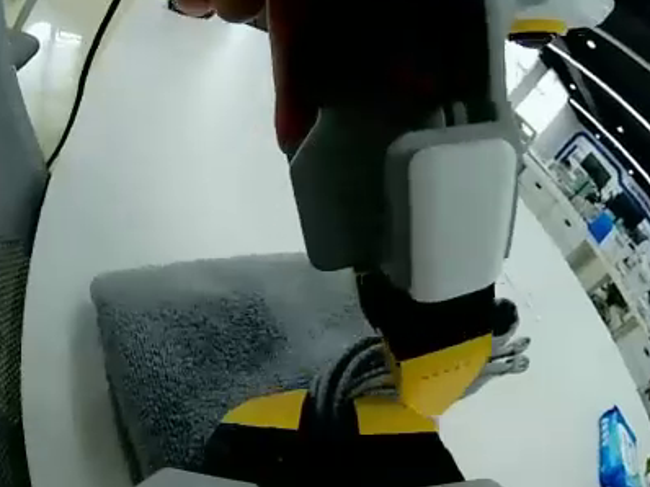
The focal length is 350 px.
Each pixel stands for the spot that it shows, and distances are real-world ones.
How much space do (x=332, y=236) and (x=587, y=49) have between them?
556.1 centimetres

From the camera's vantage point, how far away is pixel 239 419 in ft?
0.262

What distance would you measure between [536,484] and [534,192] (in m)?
2.586

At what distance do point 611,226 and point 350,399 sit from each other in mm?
3308

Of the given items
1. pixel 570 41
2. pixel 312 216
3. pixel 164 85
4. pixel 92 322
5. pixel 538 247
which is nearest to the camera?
pixel 312 216

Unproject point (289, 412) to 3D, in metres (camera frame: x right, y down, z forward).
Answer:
(-0.009, 0.046, 0.086)

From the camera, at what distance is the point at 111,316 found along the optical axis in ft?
0.446

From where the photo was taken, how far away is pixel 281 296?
0.189 metres

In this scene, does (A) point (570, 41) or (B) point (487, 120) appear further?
(A) point (570, 41)

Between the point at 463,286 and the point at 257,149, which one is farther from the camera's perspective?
the point at 257,149

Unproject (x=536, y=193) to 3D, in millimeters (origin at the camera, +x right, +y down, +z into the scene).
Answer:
(1637, -369, 2283)

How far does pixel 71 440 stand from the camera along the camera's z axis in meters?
0.100

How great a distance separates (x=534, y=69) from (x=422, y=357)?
21.037 feet

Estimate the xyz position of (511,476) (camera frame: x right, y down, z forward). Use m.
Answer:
(0.163, 0.206, 0.217)

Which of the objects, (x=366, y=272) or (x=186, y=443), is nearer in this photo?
(x=366, y=272)

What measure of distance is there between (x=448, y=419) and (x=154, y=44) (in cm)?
53.2

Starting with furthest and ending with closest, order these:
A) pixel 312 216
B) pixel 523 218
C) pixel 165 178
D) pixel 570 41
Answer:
pixel 570 41 → pixel 523 218 → pixel 165 178 → pixel 312 216

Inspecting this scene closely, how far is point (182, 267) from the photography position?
0.560ft

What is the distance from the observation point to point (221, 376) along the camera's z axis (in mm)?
141

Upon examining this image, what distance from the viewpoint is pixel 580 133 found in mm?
4717

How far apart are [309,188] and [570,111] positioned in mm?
6765

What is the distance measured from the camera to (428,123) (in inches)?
2.24

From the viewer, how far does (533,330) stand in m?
0.420
